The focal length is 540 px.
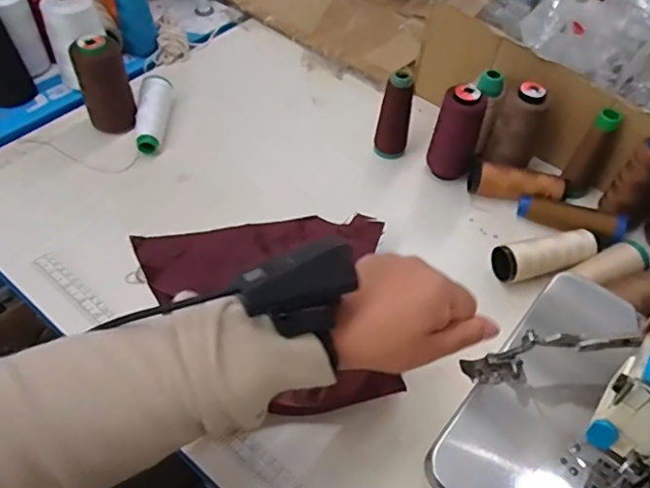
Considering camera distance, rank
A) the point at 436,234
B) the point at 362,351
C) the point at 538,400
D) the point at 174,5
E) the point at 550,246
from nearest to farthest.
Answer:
the point at 362,351 < the point at 538,400 < the point at 550,246 < the point at 436,234 < the point at 174,5

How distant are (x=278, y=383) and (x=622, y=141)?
0.486 meters

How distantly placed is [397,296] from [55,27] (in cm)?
55.9

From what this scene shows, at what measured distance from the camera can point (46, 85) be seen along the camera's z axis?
2.322ft

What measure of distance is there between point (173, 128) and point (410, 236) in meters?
0.315

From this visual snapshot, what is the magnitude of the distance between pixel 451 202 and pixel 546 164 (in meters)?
0.137

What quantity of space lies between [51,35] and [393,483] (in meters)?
0.634

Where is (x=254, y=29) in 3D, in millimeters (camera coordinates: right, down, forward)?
(-109, -334, 845)

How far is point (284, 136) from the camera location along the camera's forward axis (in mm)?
676

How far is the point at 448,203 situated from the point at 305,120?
0.216 metres

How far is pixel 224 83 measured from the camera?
729mm

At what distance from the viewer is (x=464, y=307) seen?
36.0 centimetres

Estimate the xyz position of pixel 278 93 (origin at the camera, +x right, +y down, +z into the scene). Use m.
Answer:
(-0.062, -0.201, 0.723)

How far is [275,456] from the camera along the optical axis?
446 mm

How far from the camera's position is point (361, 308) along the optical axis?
0.339m

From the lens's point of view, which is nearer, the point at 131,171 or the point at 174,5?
the point at 131,171

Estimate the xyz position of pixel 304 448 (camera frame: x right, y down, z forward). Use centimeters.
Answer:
(-1.7, 17.1, 45.1)

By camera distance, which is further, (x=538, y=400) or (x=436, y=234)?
(x=436, y=234)

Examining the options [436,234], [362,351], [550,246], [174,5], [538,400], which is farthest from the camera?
[174,5]

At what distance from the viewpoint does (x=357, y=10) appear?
902mm

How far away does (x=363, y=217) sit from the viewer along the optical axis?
1.844 feet

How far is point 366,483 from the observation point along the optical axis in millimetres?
432

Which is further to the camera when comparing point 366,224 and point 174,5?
point 174,5
